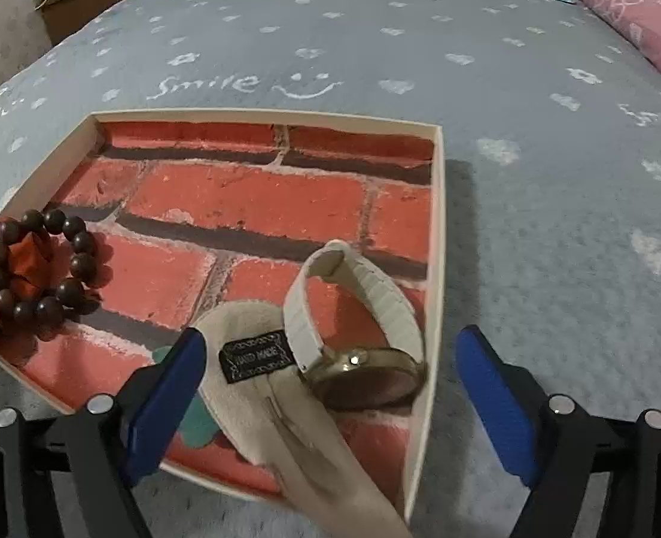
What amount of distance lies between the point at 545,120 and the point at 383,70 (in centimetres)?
19.5

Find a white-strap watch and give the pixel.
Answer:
[363,344]

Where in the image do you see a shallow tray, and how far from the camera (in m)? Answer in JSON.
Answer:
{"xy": [439, 217], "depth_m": 0.188}

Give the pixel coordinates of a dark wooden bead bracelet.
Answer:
(47, 271)

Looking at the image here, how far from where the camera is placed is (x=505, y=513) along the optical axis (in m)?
0.124

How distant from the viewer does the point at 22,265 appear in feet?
0.613

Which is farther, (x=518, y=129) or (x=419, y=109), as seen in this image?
(x=419, y=109)

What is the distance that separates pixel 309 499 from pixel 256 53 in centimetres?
51.0

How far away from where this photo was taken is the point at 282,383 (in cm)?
14.2

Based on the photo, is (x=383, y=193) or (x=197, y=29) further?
(x=197, y=29)

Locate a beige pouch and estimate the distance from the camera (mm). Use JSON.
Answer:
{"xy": [267, 409], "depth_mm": 134}

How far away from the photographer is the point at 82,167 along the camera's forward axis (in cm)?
28.8

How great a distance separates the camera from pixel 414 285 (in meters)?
0.201

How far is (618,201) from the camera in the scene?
22.7 centimetres

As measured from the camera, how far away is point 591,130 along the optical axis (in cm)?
28.9

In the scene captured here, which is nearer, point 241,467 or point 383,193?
point 241,467

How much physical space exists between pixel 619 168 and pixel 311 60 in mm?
374

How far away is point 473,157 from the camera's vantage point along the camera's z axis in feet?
0.874

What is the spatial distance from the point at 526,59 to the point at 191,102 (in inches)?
17.67

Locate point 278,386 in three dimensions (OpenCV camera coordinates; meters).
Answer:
(-0.020, 0.047, 0.141)

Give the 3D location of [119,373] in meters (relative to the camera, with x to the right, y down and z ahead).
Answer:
(-0.115, 0.061, 0.174)
